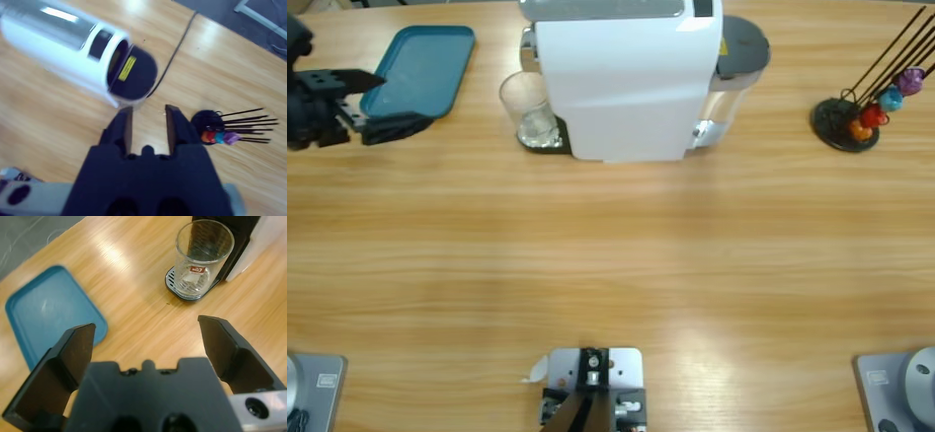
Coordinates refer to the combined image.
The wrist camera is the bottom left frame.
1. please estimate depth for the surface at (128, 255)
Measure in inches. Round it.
approx. 12 in
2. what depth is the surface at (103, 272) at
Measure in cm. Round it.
approx. 31 cm
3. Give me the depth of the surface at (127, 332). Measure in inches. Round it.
approx. 10 in
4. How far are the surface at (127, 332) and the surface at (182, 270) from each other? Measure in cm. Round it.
approx. 15 cm
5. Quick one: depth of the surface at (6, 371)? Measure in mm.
approx. 263 mm
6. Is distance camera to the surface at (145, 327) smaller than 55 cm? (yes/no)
yes
